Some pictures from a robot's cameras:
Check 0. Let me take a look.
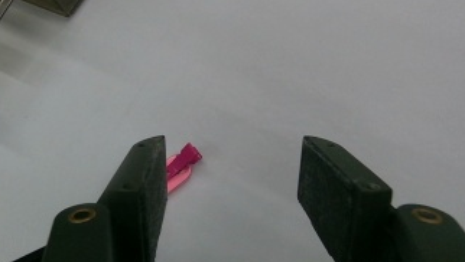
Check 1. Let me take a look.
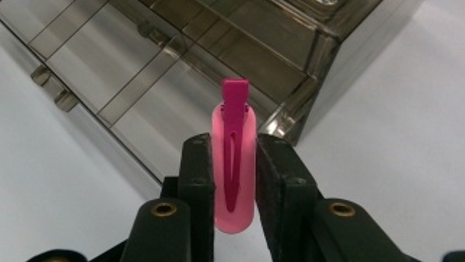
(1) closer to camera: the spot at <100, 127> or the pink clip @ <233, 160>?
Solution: The pink clip @ <233, 160> is closer.
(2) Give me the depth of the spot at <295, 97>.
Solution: Close to 14.4 cm.
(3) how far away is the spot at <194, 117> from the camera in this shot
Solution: The camera is 21.0 cm from the spot at <194, 117>.
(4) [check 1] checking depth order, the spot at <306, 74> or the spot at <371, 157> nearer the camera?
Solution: It looks like the spot at <306, 74> is nearer.
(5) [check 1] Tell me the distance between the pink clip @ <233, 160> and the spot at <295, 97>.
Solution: I get 6.0 cm.
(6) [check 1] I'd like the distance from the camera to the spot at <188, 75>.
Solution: It's about 22.2 cm away.
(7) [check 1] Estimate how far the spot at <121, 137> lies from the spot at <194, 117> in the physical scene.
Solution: It comes to 5.1 cm.
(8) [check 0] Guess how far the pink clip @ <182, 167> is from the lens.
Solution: I'd say 15.4 cm.
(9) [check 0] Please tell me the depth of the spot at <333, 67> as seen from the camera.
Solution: It's roughly 18.0 cm from the lens.
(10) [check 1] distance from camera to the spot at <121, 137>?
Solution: Estimated at 20.8 cm.
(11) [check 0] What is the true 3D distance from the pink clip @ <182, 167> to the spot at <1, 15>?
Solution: It's about 12.6 cm.
